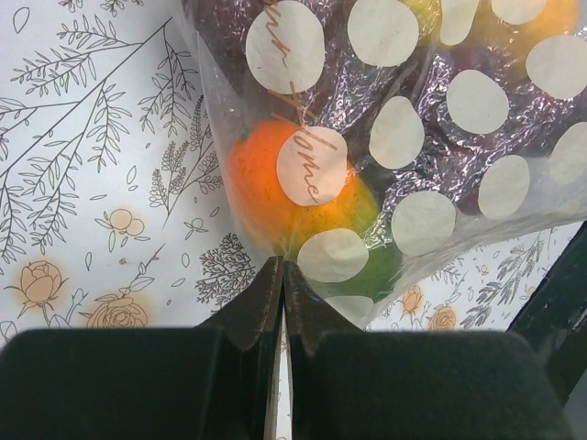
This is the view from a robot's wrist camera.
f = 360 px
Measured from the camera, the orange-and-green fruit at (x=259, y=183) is 0.138 meters away.
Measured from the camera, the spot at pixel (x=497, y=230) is 0.170 meters away.
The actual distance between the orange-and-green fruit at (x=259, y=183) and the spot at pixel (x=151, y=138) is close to 0.071 meters.
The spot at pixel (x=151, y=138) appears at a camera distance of 0.175 meters.
